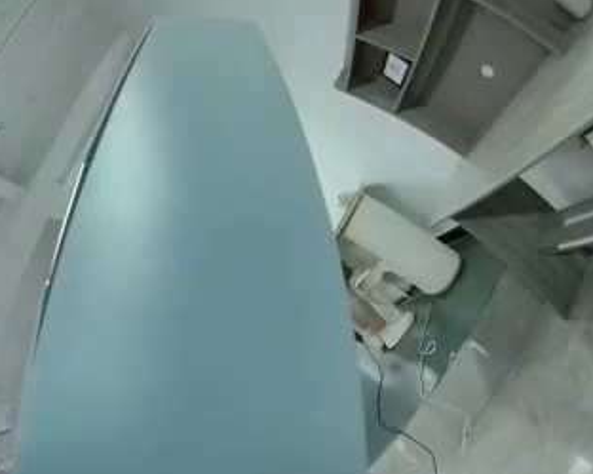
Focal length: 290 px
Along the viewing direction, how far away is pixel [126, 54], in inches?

76.4

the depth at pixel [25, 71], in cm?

122.3

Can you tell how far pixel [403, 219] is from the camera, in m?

2.067

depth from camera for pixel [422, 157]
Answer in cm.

178.9

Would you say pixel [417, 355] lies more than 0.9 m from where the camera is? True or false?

True.

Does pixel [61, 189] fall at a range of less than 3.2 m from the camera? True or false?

True.

